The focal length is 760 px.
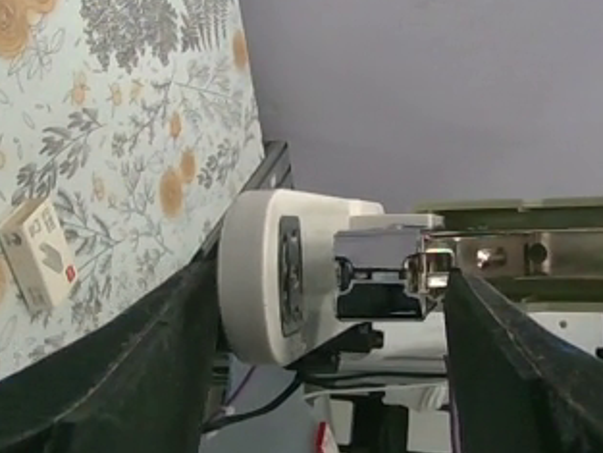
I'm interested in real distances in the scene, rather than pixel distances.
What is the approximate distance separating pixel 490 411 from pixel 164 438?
0.044m

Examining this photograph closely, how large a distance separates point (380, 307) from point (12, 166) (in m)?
0.292

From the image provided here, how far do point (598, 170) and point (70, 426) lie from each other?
81.4 cm

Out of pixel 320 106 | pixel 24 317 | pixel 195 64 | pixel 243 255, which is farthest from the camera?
pixel 320 106

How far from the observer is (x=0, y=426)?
0.072m

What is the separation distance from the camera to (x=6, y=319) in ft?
1.338

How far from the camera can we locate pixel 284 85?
2.758 ft

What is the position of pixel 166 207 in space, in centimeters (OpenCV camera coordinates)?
(-10.4, -1.6, 59.4)

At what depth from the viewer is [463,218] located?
19.1 centimetres

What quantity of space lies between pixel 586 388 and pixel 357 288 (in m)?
0.109

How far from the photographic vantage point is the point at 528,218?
187 mm

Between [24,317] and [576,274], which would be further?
[24,317]

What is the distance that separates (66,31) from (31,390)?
1.359ft

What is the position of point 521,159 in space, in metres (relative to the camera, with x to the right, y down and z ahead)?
(0.242, -0.074, 0.819)

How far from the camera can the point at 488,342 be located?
103mm

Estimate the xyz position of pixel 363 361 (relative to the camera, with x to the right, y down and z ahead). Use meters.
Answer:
(0.073, 0.157, 0.892)

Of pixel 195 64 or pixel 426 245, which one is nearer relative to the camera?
pixel 426 245

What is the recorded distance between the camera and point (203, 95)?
665 millimetres

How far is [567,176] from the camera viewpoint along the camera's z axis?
0.816 meters

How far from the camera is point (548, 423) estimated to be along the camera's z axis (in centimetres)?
7.7

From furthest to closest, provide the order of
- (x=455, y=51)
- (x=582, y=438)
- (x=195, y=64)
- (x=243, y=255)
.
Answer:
(x=455, y=51) > (x=195, y=64) > (x=243, y=255) > (x=582, y=438)

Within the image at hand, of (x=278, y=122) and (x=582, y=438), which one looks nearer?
(x=582, y=438)

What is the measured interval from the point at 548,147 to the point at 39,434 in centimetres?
79.9
